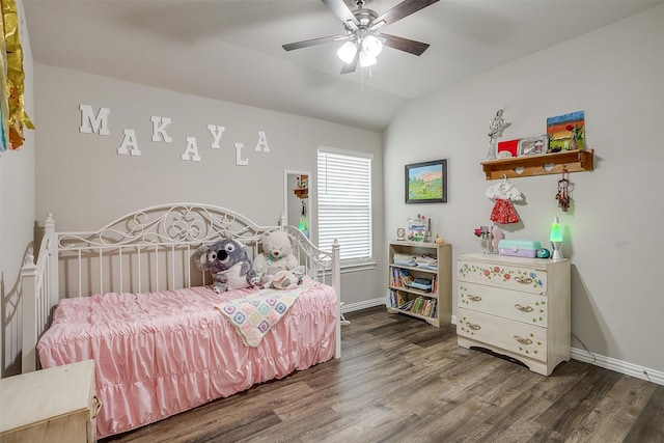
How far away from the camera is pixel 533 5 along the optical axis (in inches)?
85.7

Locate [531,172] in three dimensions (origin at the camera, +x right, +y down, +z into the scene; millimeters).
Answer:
(1710, -418, 2801)

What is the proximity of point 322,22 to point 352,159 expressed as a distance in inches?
72.2

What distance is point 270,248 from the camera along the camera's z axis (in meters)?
2.98

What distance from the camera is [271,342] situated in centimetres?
226

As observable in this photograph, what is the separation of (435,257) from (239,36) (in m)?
2.77

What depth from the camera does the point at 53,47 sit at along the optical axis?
2207 millimetres

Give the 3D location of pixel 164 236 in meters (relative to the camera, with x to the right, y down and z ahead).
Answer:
(-1.40, 0.12, 2.73)

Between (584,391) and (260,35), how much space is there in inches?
131

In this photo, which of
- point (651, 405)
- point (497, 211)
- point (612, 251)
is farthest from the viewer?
point (497, 211)

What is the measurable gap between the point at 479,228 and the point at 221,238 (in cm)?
244

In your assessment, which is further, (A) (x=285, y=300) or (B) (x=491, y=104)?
(B) (x=491, y=104)

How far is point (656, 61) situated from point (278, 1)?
2.55m

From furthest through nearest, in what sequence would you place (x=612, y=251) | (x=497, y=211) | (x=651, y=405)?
(x=497, y=211), (x=612, y=251), (x=651, y=405)

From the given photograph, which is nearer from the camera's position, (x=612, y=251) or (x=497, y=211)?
(x=612, y=251)

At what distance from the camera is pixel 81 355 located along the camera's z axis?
1655 millimetres

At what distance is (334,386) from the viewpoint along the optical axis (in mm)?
2219

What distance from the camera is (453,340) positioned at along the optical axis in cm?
298

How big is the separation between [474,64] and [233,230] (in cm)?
270

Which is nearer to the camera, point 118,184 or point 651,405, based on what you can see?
point 651,405

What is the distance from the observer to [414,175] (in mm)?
3777

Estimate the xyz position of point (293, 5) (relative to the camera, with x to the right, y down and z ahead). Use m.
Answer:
(-0.25, -1.39, 2.10)

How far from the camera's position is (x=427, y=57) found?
2.84 meters
